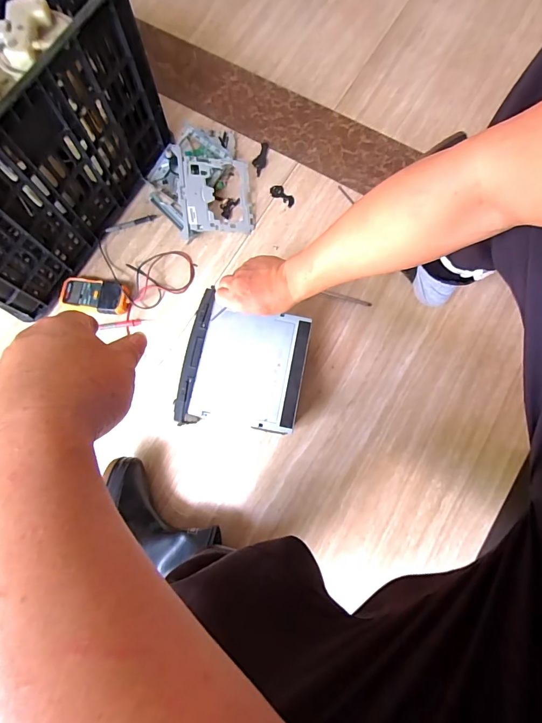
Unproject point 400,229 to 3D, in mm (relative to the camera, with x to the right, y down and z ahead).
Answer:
(121, -123, 338)

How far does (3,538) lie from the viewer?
4.70 inches

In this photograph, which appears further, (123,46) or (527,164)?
(123,46)

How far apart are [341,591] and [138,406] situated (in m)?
0.447

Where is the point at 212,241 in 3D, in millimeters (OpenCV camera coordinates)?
(-119, -243, 729)

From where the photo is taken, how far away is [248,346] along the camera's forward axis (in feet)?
1.803

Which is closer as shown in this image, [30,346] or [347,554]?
[30,346]

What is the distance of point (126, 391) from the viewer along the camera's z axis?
0.649 ft

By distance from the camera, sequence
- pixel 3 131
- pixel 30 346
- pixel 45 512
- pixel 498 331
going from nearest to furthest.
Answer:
pixel 45 512
pixel 30 346
pixel 3 131
pixel 498 331

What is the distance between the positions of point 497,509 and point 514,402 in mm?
187

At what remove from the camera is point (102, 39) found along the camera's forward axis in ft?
1.703

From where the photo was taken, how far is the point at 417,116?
2.578ft

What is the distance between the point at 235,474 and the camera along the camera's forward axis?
62.3cm

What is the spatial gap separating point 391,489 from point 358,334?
0.279 m

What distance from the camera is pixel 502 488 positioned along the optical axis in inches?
24.15

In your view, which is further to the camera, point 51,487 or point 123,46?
point 123,46

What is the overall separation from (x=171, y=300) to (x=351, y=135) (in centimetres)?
52.4

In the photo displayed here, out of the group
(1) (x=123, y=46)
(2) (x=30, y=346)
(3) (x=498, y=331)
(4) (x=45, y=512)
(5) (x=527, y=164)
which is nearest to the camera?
(4) (x=45, y=512)

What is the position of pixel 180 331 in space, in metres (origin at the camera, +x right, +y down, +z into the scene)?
(-0.172, -0.057, 0.685)

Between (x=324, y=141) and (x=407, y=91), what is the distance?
229mm

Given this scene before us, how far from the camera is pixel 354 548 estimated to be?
0.587 meters

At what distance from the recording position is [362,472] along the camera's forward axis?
2.029ft

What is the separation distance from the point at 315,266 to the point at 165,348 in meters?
0.366
